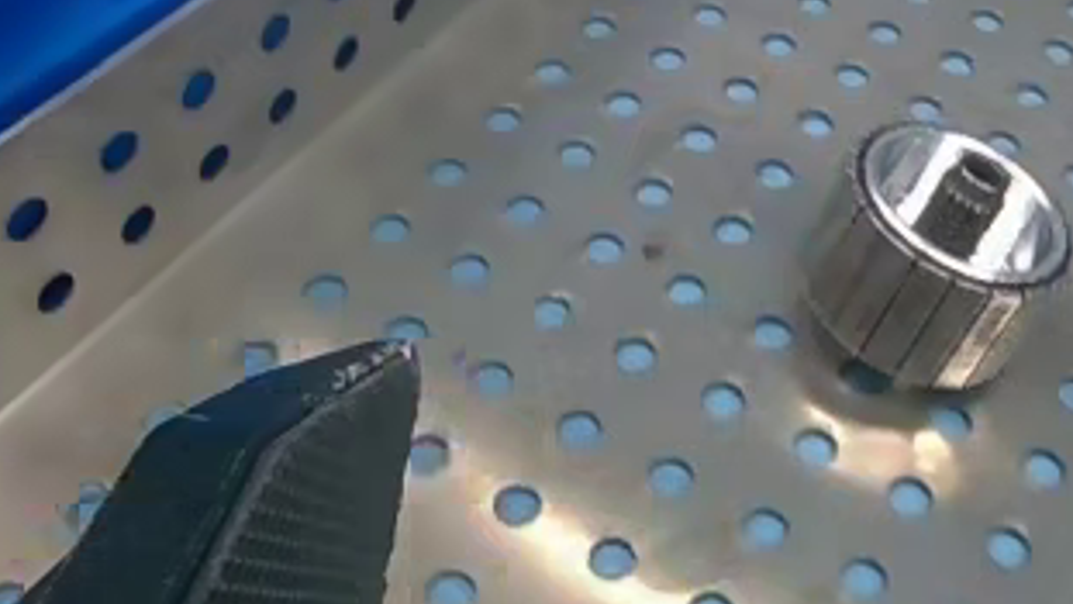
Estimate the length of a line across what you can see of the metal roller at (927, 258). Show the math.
Actual size ≈ 4.1 cm
Opposite edges: (859, 362), (999, 152)
Size in pixels = √((999 - 859)² + (362 - 152)²) = 252 px
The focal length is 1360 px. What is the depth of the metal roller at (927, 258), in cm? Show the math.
Depth = focal length · actual size / size in pixels = 1360 · 4.1 / 252 = 22.1 cm
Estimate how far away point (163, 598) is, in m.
0.064
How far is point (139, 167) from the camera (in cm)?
20.5
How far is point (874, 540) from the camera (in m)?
0.202
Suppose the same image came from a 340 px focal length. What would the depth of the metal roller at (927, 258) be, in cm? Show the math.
Depth = focal length · actual size / size in pixels = 340 · 4.1 / 252 = 5.5 cm
